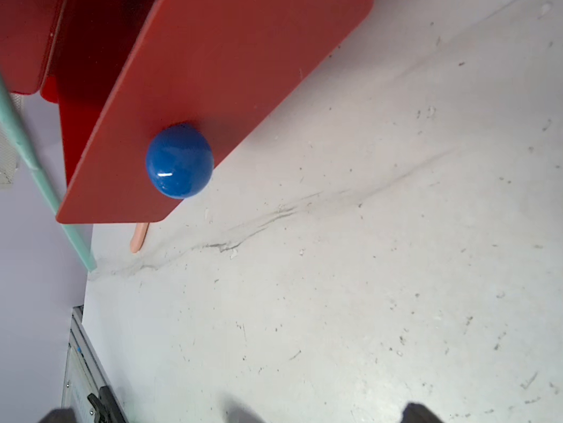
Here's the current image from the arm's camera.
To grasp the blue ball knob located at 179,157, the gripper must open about 28 millimetres.
